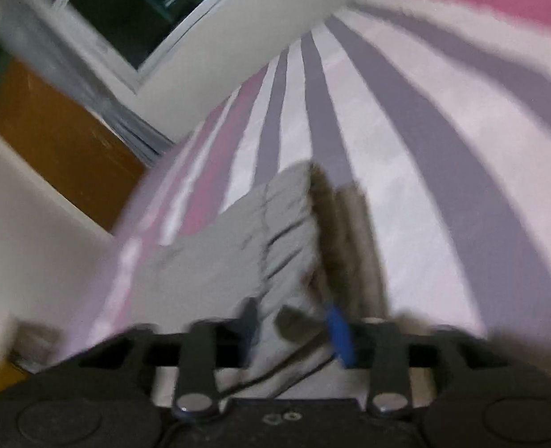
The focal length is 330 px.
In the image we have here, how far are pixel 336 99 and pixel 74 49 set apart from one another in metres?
2.208

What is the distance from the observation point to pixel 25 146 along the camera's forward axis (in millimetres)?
2104

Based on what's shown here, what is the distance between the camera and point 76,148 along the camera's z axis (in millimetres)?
2162

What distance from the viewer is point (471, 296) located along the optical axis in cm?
15.4

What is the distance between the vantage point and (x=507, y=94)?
0.213 meters

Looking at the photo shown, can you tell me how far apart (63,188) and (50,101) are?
29.84 inches

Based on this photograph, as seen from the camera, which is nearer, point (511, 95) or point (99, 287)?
point (511, 95)

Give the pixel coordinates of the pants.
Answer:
(258,256)

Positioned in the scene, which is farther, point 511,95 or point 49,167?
point 49,167

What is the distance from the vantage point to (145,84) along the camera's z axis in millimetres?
1951

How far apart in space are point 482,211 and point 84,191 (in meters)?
2.806

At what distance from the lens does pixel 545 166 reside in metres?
0.157

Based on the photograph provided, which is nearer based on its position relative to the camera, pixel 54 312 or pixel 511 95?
pixel 511 95

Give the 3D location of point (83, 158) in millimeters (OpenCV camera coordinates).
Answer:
(-1495, -502, 2220)

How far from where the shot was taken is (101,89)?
1863 millimetres

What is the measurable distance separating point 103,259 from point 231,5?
62.13 inches

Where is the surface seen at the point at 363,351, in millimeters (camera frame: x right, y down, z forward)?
(25, 37, 89)

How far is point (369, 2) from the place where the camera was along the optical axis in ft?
2.558
